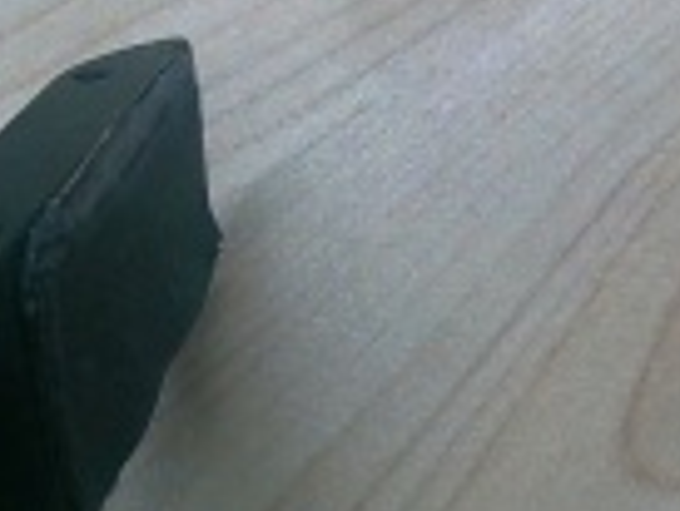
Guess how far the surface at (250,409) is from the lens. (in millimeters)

104

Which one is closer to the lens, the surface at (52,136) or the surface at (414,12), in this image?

surface at (52,136)

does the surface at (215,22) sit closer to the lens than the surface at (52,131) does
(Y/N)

N

